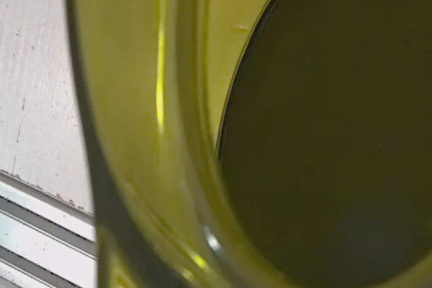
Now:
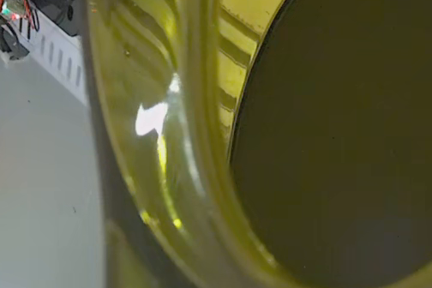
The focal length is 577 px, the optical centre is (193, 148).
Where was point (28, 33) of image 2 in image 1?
out of view
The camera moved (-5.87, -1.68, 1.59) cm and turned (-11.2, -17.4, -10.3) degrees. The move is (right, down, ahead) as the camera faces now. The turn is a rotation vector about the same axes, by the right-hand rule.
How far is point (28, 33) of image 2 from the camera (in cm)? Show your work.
In image 1: out of view, so can't triangulate
Depth by eye ≈ 44.1 cm
